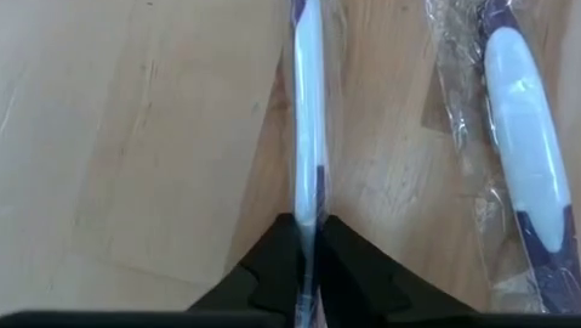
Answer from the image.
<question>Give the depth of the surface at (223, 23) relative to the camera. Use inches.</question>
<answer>I'd say 3.6 in.</answer>
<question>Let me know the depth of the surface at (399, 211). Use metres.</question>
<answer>0.095 m.</answer>
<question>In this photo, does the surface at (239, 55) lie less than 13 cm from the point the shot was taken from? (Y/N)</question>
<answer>Y.</answer>
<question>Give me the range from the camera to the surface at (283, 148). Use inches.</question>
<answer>I'd estimate 3.6 in.</answer>
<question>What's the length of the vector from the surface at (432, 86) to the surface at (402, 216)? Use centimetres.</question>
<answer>Just about 3.1 cm.</answer>
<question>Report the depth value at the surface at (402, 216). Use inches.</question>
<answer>3.7 in from the camera.</answer>
